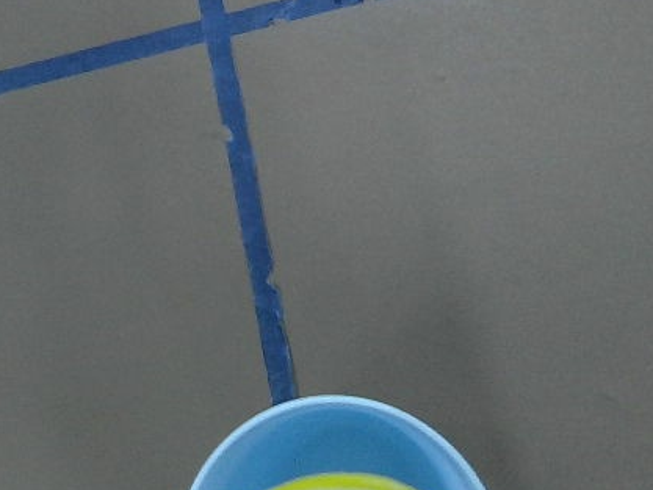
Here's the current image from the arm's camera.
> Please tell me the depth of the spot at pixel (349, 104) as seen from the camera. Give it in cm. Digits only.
27.3
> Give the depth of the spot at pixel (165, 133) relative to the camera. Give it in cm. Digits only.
27.7
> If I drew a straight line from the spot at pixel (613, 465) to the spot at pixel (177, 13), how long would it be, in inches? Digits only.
9.0
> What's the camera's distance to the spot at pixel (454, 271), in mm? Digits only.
262
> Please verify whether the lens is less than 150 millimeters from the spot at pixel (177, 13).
no
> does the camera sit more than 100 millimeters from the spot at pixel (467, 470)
yes
